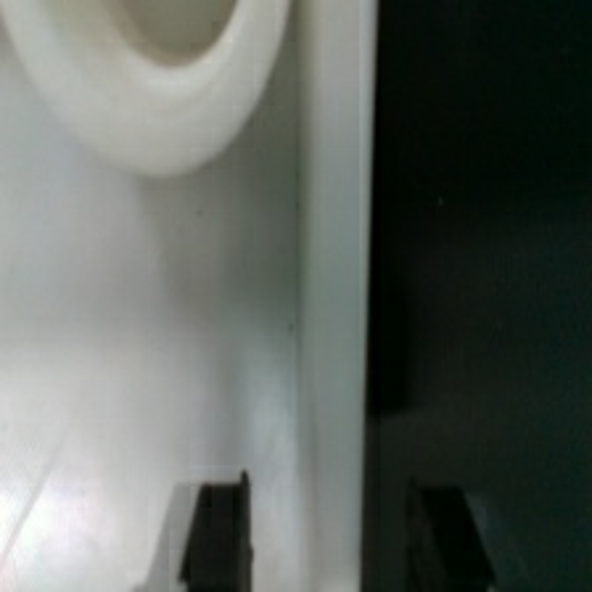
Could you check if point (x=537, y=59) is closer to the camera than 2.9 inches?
No.
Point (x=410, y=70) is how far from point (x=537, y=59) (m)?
My estimate is 0.03 metres.
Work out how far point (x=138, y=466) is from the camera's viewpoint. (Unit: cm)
Approximately 10 centimetres.
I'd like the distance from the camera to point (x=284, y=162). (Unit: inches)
The camera is 4 inches from point (x=284, y=162).
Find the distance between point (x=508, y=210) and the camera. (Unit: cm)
Roughly 10 centimetres.
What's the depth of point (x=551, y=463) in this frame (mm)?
Close to 119 millimetres.
